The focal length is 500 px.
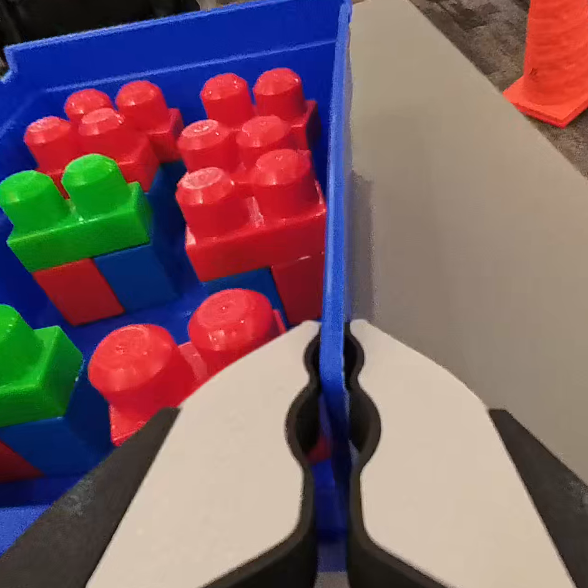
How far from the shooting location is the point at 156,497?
75 millimetres

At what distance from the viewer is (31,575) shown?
0.209 ft

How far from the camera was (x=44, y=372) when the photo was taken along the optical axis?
0.611 ft

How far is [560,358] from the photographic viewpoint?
0.21 metres

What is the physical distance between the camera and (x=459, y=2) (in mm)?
2751
